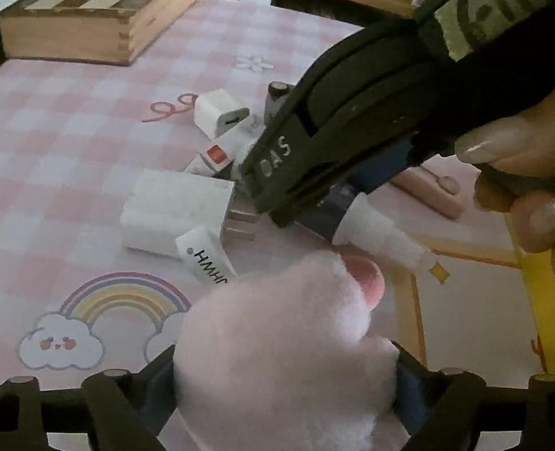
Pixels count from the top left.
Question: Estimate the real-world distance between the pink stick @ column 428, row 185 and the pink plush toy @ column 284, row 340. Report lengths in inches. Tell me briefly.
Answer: Close to 7.2 inches.

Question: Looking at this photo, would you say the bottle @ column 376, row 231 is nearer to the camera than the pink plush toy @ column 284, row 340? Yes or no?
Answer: no

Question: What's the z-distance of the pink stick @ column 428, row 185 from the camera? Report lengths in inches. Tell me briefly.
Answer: The depth is 10.2 inches.

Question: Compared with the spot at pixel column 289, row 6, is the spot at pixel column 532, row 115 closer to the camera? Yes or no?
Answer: yes

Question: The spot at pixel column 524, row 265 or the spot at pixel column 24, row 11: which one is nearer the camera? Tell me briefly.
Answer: The spot at pixel column 524, row 265 is nearer.

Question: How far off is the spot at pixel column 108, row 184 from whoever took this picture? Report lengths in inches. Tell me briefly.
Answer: Roughly 9.2 inches.

